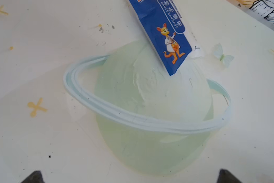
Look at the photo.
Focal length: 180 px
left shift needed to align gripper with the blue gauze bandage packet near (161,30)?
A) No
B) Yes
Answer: A)
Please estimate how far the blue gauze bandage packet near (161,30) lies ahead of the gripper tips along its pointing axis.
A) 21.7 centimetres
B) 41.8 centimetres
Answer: A)
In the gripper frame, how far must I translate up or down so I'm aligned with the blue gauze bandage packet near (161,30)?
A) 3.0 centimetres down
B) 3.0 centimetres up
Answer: B)
